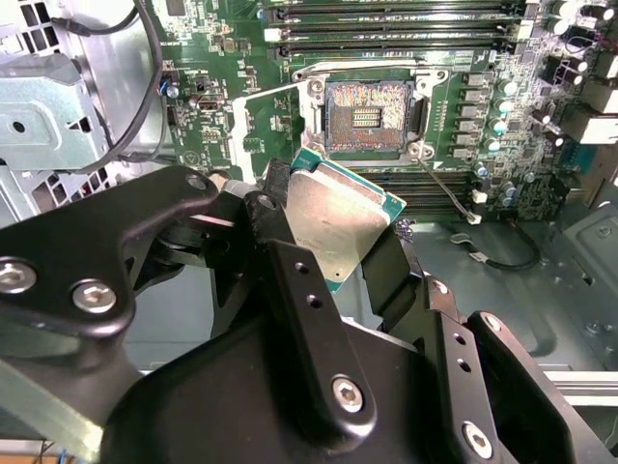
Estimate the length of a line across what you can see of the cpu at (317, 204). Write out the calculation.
Physical size ≈ 4.2 cm
Edge pixels: (288, 180), (370, 247)
Size in the image = √((370 - 288)² + (247 - 180)²) = 106 px
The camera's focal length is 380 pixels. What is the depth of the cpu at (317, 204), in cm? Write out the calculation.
Depth = focal length × physical size / size in the image = 380 × 4.2 / 106 = 15.1 cm
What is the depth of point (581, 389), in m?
0.20
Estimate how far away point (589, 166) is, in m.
0.27
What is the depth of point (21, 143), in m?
0.20
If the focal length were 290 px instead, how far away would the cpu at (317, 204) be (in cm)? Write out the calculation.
Depth = focal length × physical size / size in the image = 290 × 4.2 / 106 = 11.5 cm
